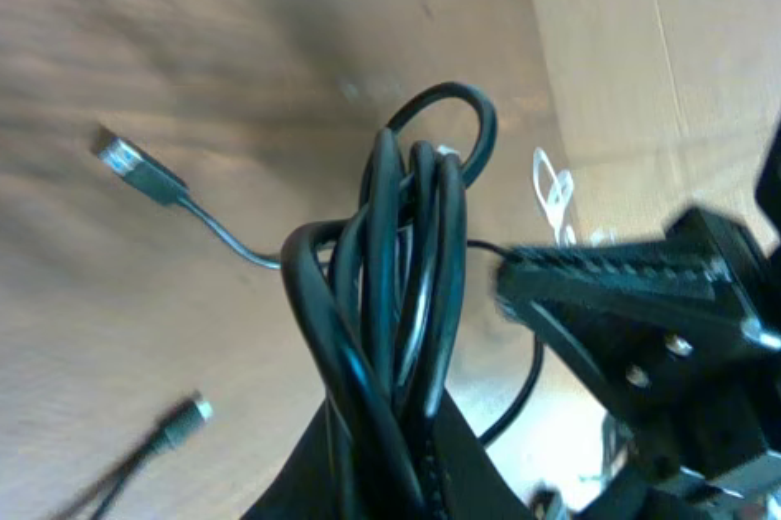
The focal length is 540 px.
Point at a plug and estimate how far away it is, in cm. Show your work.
Pixel: (141, 170)
Opposite edges: (96, 137), (179, 199)
Span in the image = √((179 − 96)² + (199 − 137)²) = 104 px
True span ≈ 4.6 cm
Distance = focal length × true span ÷ span in the image = 540 × 4.6 ÷ 104 = 23.9 cm
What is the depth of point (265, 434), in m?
0.285
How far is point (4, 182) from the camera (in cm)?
20.1
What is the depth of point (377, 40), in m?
0.439
